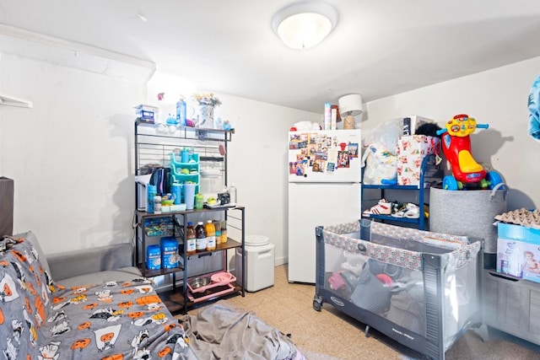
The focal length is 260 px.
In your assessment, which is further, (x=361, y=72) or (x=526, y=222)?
(x=361, y=72)

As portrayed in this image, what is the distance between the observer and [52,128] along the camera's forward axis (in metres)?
2.02

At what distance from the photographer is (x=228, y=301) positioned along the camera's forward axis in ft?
8.02

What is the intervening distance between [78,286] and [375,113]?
3.34 metres

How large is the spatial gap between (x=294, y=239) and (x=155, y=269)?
143 centimetres

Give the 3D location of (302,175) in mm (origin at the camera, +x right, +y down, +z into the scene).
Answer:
(358, -46, 2811)

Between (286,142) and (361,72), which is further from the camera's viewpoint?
(286,142)

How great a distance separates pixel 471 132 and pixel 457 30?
0.85m

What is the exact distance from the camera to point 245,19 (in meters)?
1.53

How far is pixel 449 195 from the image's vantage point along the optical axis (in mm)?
2082

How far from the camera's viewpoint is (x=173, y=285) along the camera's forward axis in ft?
8.46

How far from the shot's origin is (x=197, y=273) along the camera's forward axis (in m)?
2.75

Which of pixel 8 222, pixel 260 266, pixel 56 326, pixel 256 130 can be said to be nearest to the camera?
pixel 56 326

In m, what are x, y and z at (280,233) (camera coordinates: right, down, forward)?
(0.14, 0.73, 3.46)

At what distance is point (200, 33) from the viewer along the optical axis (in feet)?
5.52

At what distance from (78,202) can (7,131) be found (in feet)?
2.25

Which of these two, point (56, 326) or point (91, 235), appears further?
point (91, 235)

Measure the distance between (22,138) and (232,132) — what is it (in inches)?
66.3

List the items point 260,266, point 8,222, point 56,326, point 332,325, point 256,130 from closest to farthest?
point 56,326 < point 8,222 < point 332,325 < point 260,266 < point 256,130

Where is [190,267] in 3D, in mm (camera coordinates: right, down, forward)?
(-846, 931, 2707)

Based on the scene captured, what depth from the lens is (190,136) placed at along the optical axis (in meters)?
2.69

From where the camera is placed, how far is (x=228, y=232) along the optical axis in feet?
9.76

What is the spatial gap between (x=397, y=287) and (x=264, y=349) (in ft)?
3.25
